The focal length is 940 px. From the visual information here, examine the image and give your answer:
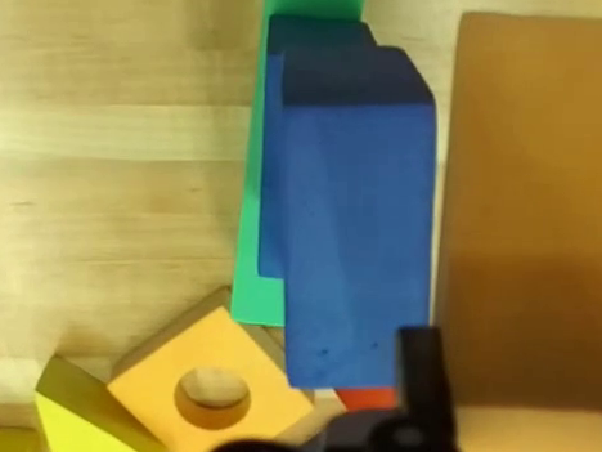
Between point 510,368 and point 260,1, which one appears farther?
point 260,1

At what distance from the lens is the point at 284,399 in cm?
46.8

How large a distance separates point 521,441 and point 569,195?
0.139 feet

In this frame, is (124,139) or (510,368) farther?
(124,139)

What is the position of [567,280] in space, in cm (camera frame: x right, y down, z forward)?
(4.4, 0.9, 15.1)

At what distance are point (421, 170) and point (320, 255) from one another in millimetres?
32

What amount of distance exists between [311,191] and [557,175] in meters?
0.074

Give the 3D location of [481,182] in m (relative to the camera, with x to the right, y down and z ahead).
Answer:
(0.031, -0.007, 0.161)

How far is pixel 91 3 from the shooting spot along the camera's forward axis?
42.9cm

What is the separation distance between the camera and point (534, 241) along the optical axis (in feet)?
0.508

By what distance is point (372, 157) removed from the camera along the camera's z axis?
219mm

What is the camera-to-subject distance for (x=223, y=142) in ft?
1.476

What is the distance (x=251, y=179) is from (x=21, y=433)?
0.213 m

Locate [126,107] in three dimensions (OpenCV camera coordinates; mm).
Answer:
(-79, -53, 444)

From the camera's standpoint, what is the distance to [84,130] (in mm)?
448

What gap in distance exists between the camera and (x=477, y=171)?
162 millimetres

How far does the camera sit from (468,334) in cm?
14.9

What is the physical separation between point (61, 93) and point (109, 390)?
0.144 m

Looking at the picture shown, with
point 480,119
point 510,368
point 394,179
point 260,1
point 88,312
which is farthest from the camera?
point 88,312

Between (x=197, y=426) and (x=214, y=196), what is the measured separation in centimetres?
11.7

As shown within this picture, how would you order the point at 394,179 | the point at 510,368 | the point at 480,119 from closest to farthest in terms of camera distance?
the point at 510,368 < the point at 480,119 < the point at 394,179

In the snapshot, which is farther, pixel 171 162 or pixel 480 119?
pixel 171 162

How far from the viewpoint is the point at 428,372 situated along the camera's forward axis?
5.68 inches
